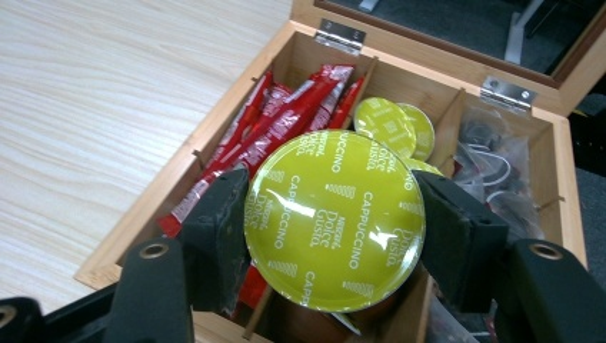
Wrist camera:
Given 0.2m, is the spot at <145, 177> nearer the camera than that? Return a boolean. false
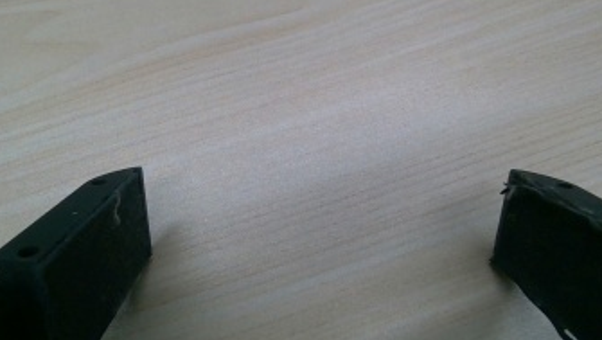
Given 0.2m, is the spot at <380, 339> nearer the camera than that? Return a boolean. true
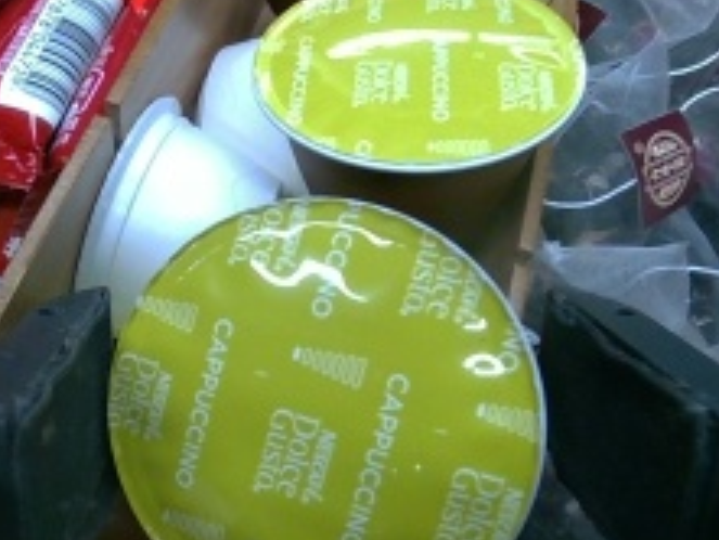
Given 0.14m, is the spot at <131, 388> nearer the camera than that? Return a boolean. true
